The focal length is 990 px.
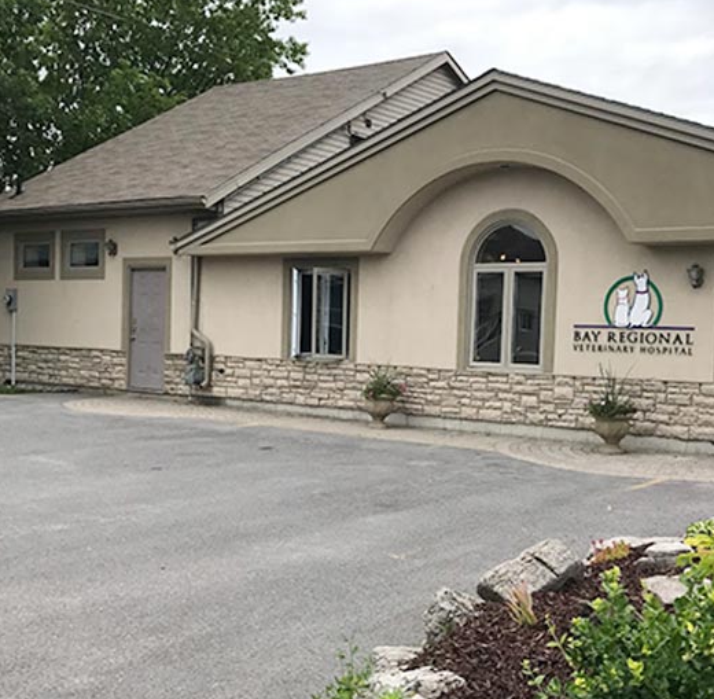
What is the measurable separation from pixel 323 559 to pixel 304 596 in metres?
0.92

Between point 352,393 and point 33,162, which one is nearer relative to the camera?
point 352,393

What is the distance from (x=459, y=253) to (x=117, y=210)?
24.3 feet

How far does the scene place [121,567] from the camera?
6320 mm

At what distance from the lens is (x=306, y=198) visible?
15.5 metres

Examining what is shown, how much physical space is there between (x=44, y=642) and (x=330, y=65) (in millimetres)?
39047

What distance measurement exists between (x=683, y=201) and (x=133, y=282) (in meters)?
10.6

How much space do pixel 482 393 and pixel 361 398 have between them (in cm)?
213

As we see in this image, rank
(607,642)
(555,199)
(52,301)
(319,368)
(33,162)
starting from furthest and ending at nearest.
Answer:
(33,162), (52,301), (319,368), (555,199), (607,642)

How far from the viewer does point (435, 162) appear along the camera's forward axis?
14.0m

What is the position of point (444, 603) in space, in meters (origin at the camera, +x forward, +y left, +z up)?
(4.07, -0.36, -1.05)

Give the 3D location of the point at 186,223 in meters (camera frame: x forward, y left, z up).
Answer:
(17.98, 3.06, 2.26)

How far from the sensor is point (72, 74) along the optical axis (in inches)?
1305

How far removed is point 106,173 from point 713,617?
63.6 ft

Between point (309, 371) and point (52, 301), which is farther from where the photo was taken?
point (52, 301)

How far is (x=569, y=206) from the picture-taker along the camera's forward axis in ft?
43.3

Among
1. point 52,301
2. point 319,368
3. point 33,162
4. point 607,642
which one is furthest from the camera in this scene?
point 33,162

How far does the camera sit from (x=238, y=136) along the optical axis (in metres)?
20.3

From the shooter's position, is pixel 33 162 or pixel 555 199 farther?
pixel 33 162

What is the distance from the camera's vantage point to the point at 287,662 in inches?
182

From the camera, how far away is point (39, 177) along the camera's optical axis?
73.0 feet

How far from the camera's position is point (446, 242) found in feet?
47.0

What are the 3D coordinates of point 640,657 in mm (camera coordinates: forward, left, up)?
(2813, -816, -885)
